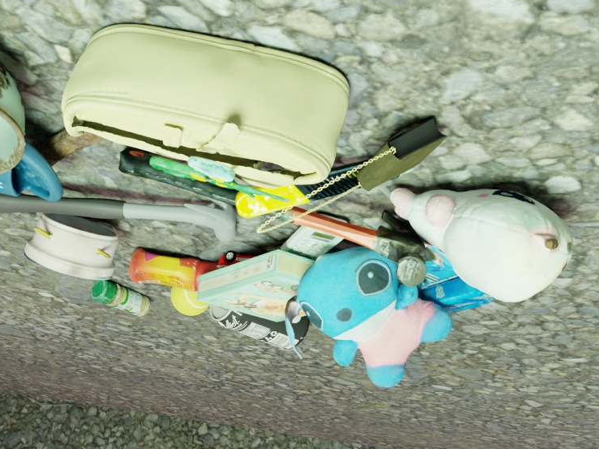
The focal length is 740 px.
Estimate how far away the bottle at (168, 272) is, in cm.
108.5
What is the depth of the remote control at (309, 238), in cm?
89.8
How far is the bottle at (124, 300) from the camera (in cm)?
129.8
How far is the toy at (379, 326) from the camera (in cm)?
87.8
